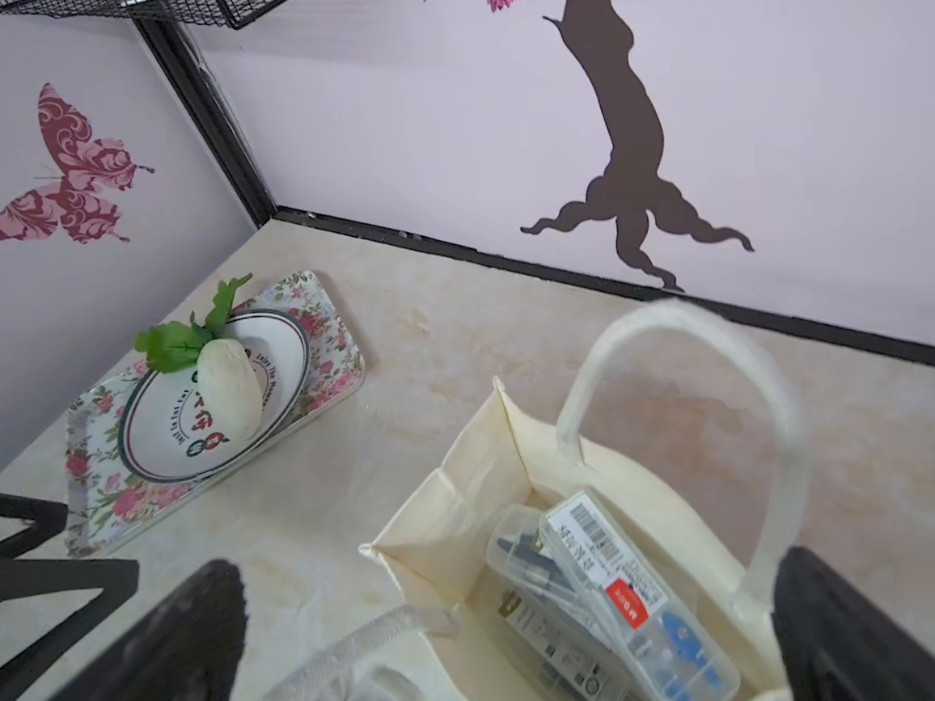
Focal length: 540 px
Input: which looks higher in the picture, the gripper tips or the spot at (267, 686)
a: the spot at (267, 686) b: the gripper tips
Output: b
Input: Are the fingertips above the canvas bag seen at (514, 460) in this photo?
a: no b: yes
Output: a
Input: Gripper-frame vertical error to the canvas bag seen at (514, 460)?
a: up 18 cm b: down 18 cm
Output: b
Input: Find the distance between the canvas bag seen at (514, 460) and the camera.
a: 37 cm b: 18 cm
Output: a
